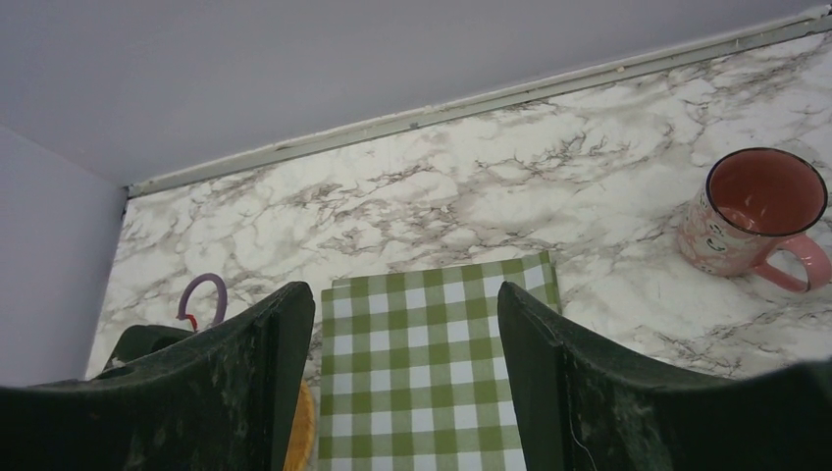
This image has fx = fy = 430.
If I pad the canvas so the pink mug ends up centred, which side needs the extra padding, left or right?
Right.
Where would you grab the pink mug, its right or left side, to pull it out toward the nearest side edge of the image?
Right.
